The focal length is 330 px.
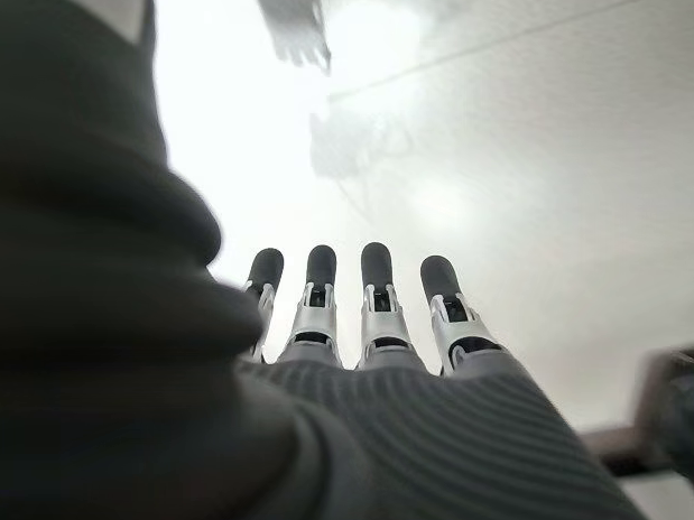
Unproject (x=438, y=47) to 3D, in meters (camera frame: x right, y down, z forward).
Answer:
(0.136, -0.317, 0.510)

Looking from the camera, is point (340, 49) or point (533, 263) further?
point (533, 263)

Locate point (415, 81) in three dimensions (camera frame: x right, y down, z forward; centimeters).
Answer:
(10.7, -28.1, 53.5)

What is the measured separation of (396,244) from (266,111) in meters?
0.360

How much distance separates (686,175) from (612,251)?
0.552ft

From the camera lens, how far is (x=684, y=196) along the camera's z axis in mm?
621

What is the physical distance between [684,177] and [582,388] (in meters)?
0.582

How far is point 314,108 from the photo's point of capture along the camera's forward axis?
0.562m

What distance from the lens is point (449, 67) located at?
524mm

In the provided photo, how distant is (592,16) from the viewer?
18.93 inches

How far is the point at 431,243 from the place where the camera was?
2.309ft

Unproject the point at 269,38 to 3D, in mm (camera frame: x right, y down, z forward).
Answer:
(-120, -342, 507)

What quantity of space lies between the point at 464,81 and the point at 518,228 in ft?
0.970

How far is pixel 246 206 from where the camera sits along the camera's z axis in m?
0.668

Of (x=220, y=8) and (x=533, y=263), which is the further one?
(x=533, y=263)

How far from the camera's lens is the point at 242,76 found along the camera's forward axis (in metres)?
0.535

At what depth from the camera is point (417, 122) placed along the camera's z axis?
571 mm

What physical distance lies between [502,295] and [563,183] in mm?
264

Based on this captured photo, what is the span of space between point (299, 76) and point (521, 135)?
37.6 cm

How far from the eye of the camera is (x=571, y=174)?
607 millimetres
